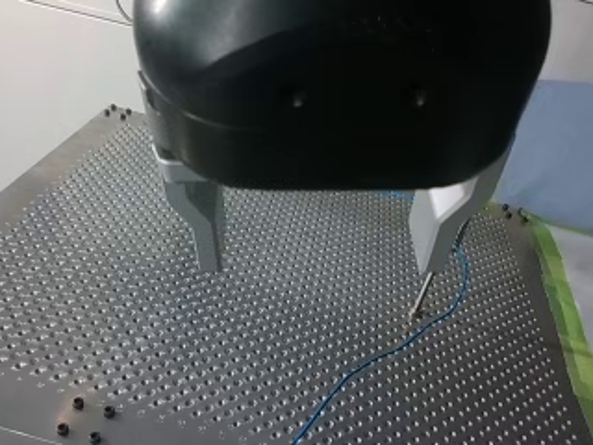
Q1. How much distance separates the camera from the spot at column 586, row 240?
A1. Approximately 1.048 m

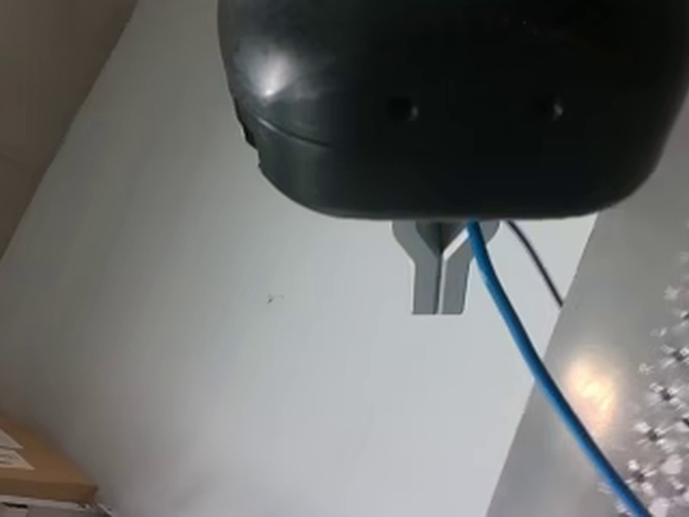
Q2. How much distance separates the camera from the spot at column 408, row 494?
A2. Approximately 1.048 m

